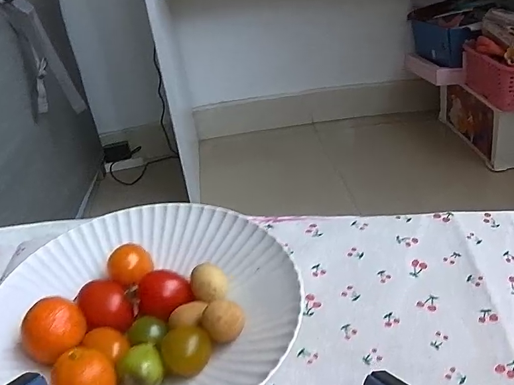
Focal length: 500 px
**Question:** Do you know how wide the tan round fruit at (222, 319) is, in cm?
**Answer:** 2.5 cm.

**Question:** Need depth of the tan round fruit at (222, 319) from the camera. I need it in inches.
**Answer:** 10.9 in.

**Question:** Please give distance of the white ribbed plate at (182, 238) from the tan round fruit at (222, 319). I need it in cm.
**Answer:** 10.2 cm.

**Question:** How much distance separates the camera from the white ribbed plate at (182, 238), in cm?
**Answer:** 36.2 cm.

